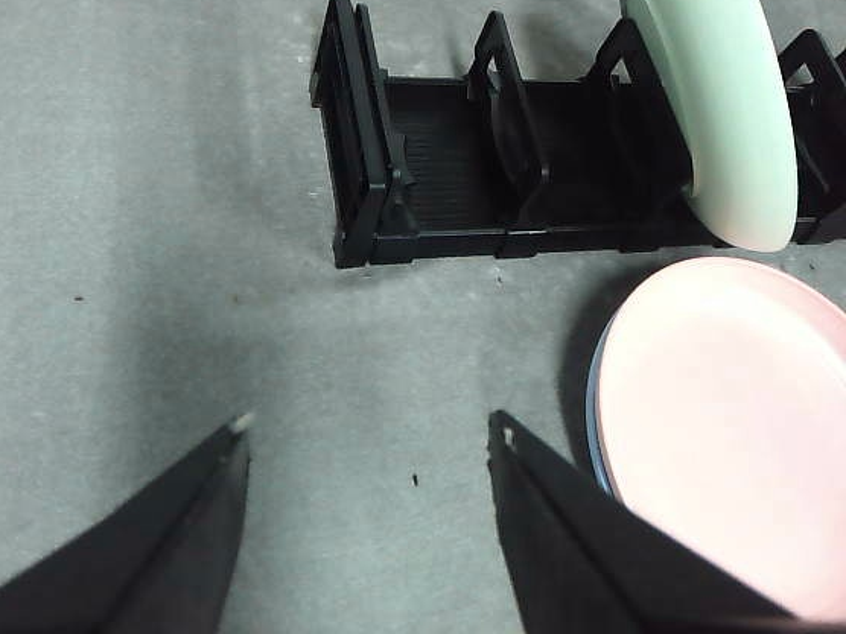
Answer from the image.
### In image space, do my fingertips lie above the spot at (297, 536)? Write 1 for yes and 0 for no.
1.

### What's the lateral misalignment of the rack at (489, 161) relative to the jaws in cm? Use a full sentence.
The lateral offset of the rack at (489, 161) from the gripper fingertips is 6.9 centimeters to the right.

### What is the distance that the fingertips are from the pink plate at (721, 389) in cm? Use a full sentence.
The gap between the jaw tips and the pink plate is about 32.2 centimeters.

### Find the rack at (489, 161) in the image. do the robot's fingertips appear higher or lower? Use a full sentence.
In the image, the robot's fingertips appear lower than the rack at (489, 161).

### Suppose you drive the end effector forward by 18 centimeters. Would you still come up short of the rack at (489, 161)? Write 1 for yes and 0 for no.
1

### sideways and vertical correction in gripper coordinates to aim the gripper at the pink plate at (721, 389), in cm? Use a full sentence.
In the end effector's frame, pointing the fingers straight at the pink plate at (721, 389) calls for a shift of 19.1 centimeters to the right and 12.4 centimeters down.

